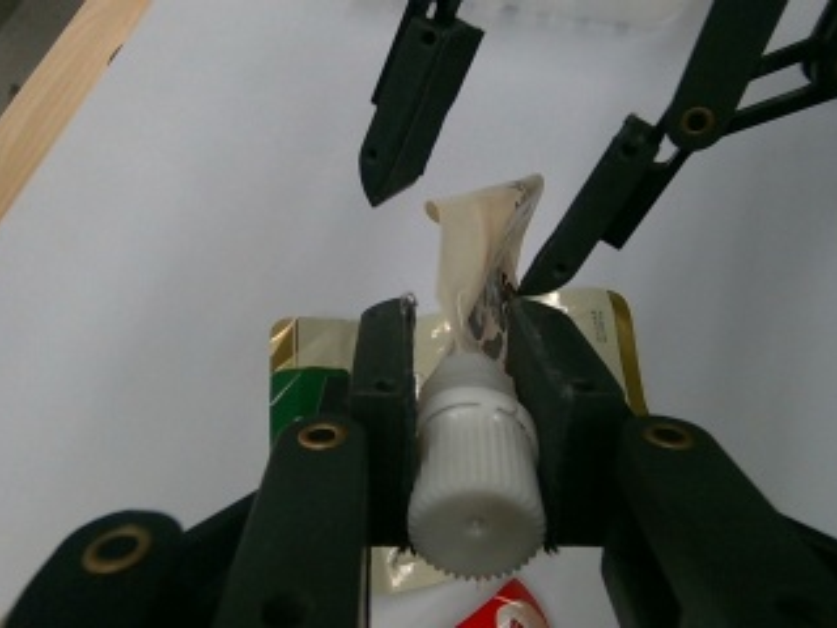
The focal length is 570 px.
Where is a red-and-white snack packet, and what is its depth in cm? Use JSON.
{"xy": [513, 595], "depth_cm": 23.1}
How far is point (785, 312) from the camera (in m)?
0.267
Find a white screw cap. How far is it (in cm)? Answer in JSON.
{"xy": [474, 508], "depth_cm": 7.5}
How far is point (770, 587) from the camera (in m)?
0.049
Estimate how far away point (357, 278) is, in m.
0.311
